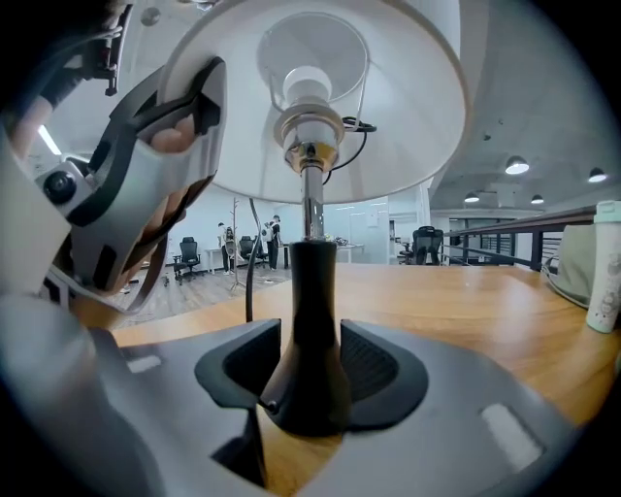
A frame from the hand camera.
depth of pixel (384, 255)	10.9 feet
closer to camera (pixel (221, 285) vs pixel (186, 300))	pixel (186, 300)
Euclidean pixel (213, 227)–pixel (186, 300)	8.9 feet
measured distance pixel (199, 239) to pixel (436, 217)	25.2 feet
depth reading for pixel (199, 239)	11.8 feet
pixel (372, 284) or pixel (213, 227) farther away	pixel (213, 227)
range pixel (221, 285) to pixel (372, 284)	10.2 feet
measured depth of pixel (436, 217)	13.9 feet
